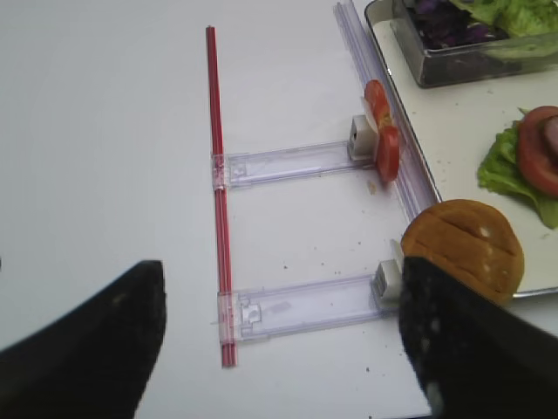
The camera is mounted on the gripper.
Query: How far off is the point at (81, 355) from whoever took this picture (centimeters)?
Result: Looks like 7.4 centimeters.
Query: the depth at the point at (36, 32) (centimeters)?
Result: 55.0 centimeters from the camera.
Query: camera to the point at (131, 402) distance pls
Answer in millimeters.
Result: It's about 98 millimeters away.
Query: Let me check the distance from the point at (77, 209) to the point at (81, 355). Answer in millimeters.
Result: Best guess: 355 millimeters.
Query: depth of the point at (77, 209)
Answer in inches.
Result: It's about 15.6 inches away.
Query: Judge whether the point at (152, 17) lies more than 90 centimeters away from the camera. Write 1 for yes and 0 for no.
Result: 0
